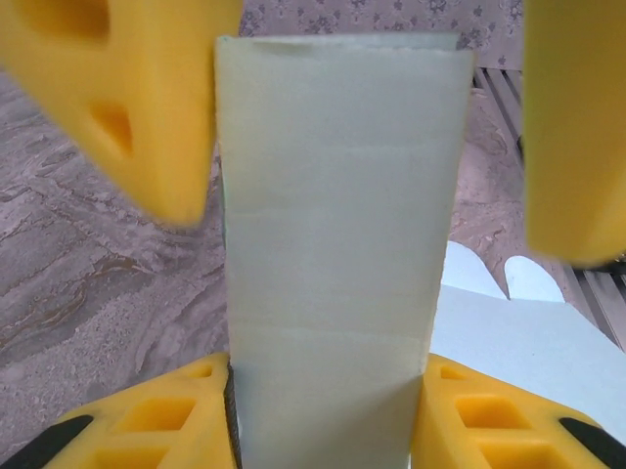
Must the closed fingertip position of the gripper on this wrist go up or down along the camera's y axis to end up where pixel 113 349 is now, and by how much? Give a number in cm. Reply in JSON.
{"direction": "down", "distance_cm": 3.9}

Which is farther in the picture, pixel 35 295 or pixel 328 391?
pixel 35 295

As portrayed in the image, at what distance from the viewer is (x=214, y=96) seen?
2.47 inches

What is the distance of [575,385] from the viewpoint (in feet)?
0.774

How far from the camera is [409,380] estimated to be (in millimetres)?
76

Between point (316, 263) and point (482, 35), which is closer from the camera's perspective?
point (316, 263)

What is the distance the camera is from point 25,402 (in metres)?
0.222

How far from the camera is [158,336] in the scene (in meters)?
0.255

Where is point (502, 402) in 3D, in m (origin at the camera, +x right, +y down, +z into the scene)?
(0.033, 0.030, 0.068)

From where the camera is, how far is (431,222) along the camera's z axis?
0.213ft

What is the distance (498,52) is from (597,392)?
531 millimetres

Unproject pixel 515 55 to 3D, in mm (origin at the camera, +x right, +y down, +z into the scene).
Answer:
(308, -280, 590)

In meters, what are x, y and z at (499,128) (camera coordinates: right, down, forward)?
(0.225, -0.132, 0.473)

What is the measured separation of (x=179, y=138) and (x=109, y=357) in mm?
240

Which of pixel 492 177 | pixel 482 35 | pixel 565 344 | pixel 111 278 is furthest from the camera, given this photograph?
pixel 482 35

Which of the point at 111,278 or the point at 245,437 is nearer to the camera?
the point at 245,437

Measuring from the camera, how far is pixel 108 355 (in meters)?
0.244

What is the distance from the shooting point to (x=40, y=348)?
0.246m

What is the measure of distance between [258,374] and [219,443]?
0.64 inches

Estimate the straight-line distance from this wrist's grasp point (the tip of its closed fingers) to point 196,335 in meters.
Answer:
0.187

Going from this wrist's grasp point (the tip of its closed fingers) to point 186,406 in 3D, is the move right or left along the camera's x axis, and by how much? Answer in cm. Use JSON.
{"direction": "left", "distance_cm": 2.6}

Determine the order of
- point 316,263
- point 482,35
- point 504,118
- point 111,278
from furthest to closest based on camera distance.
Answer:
point 482,35 > point 504,118 > point 111,278 > point 316,263

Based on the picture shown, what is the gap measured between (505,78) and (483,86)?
5.3cm

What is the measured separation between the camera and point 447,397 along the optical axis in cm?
6.9

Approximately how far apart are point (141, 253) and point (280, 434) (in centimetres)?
26.2

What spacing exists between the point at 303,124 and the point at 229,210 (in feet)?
0.064

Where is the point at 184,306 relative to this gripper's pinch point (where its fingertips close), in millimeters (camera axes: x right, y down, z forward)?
(-96, 16, 180)
